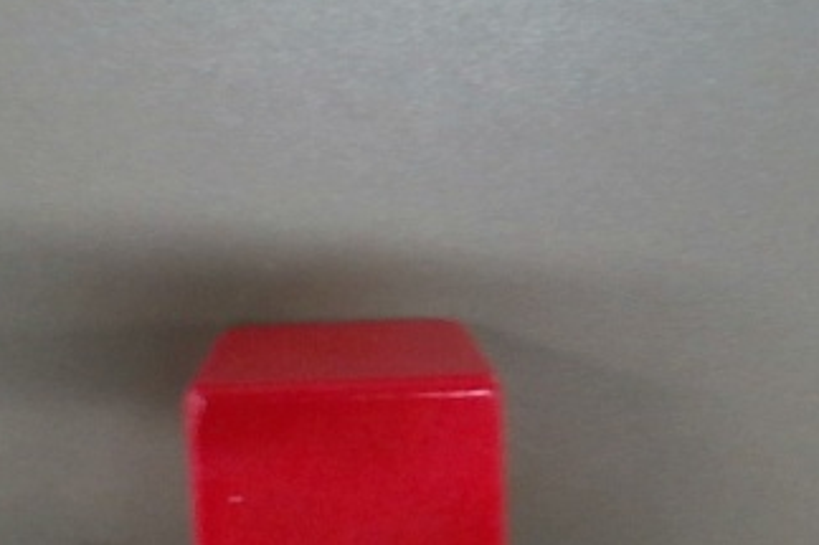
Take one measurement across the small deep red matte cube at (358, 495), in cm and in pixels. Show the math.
Actual size ≈ 4.5 cm
Edge pixels: (194, 501), (503, 490)
Apparent size = √((503 - 194)² + (501 - 490)²) = 309 px
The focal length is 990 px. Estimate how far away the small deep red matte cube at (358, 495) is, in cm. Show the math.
Distance from the camera = focal length × actual size / apparent size = 990 × 4.5 / 309 = 14.4 cm
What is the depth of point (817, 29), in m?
0.187
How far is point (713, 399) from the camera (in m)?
0.199
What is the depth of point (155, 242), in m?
0.192
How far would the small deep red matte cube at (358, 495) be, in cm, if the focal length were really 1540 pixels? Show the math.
Distance from the camera = focal length × actual size / apparent size = 1540 × 4.5 / 309 = 22.4 cm
